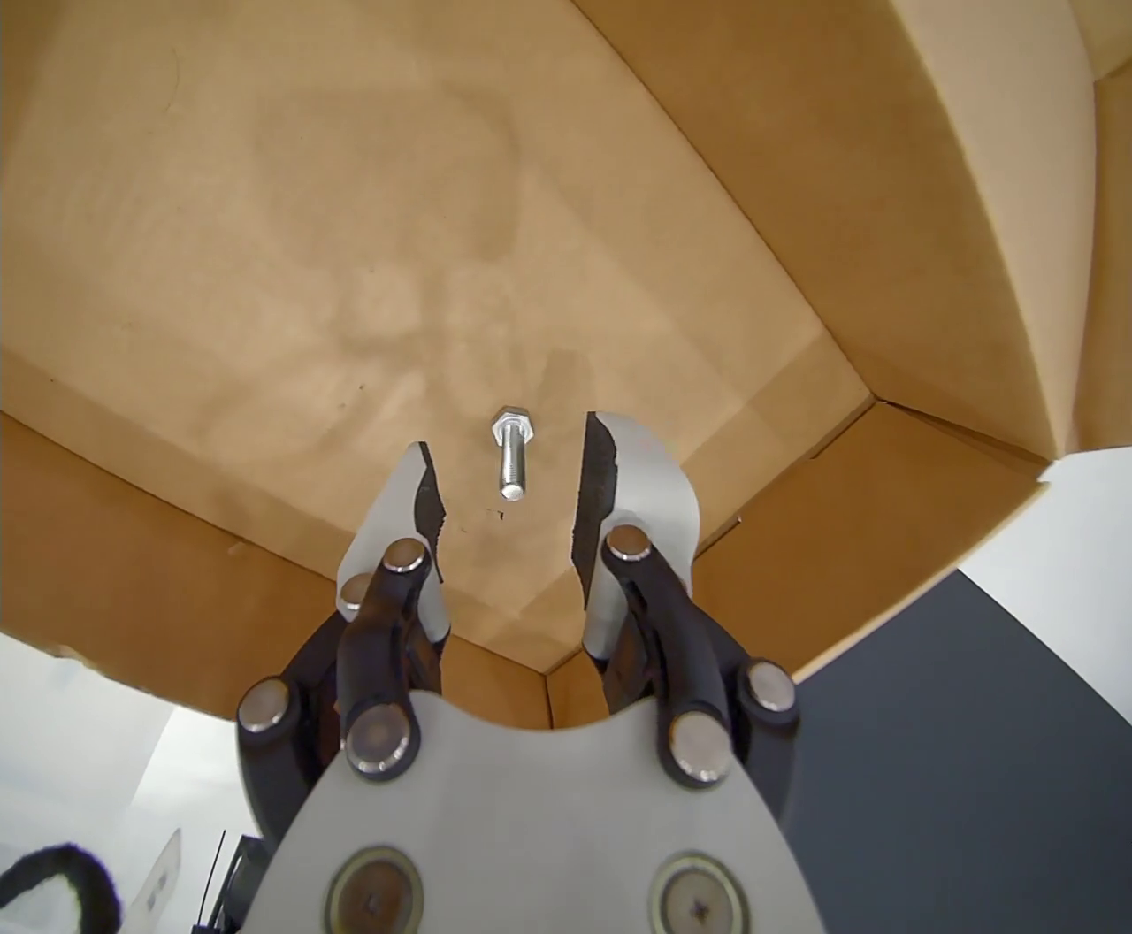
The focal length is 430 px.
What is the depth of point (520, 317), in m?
0.135
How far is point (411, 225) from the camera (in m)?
0.120
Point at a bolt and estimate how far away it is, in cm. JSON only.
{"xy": [511, 451], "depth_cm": 13.9}
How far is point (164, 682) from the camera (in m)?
0.115
